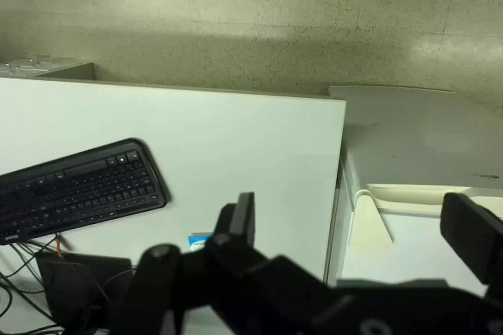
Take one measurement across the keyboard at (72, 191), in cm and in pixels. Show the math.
Real size ≈ 17.3 cm
Edge pixels: (64, 157), (82, 227)
Size in pixels = √((82 − 64)² + (227 − 157)²) = 72 px
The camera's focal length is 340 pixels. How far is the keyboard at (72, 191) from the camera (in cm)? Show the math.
Depth = focal length × real size / size in pixels = 340 × 17.3 / 72 = 81.7 cm
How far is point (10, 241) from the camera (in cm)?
84.0
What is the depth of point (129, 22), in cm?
138.3
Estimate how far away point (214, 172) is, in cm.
74.2
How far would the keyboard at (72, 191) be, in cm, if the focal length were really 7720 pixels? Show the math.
Depth = focal length × real size / size in pixels = 7720 × 17.3 / 72 = 1854.9 cm
